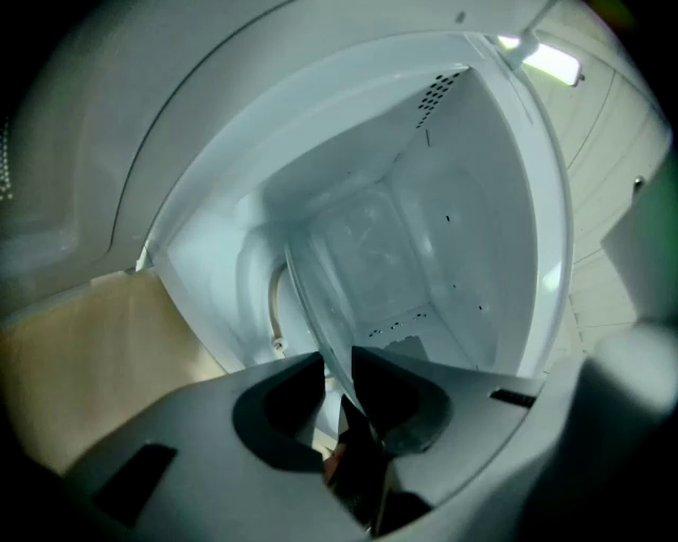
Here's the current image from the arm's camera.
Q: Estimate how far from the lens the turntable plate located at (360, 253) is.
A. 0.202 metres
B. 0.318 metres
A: B
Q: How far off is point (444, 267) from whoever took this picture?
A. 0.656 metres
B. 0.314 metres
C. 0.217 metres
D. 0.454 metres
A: C
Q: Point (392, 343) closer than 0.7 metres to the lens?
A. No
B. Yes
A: B
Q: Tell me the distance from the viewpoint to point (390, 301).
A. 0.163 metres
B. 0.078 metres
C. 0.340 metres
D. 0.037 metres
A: C
